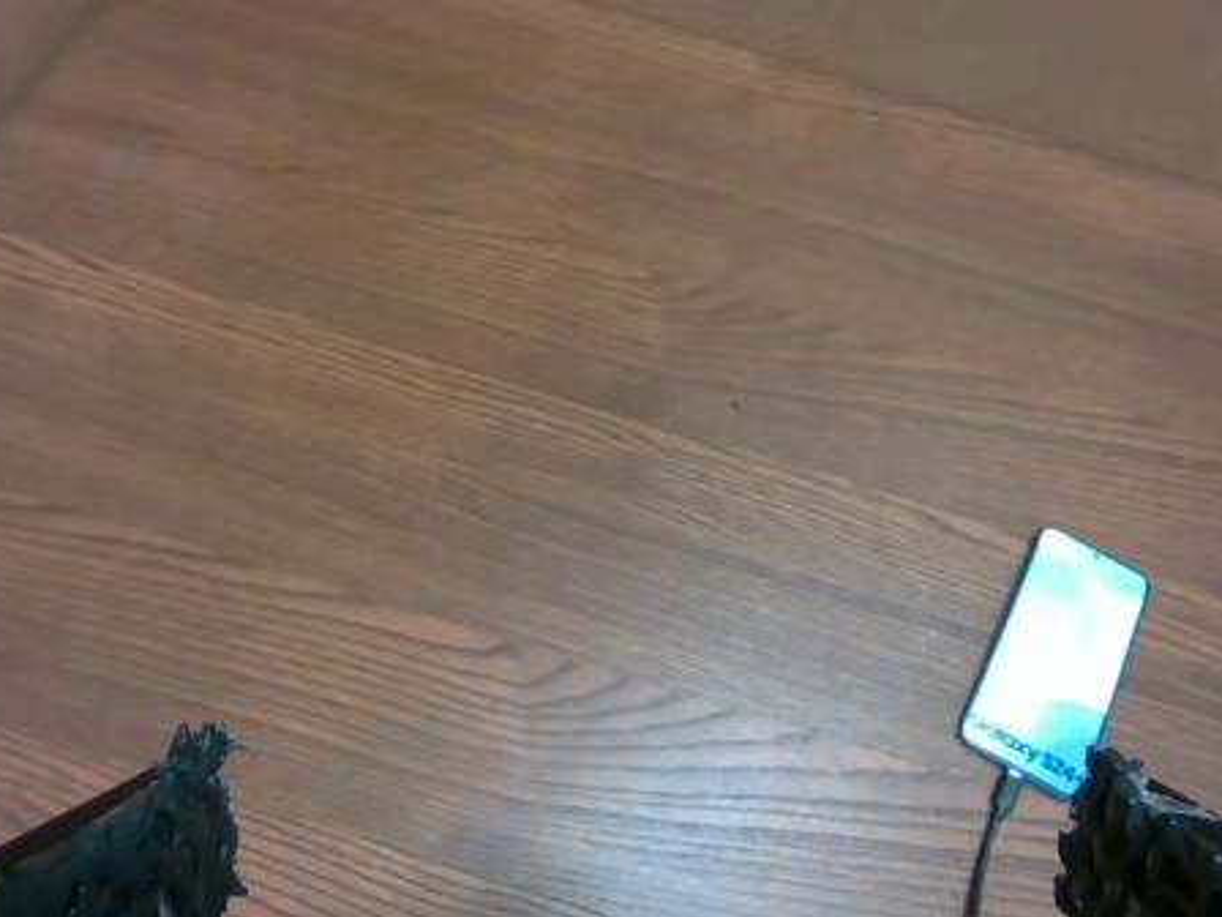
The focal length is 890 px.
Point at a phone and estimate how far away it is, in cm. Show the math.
Pixel: (1070, 629)
Edge pixels: (997, 638), (1116, 686)
Span in the image = √((1116 − 997)² + (686 − 638)²) = 128 px
True span ≈ 7.6 cm
Distance = focal length × true span / span in the image = 890 × 7.6 / 128 = 52.8 cm
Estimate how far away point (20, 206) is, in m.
0.594
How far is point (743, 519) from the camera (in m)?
0.556
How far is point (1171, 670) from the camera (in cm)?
54.7
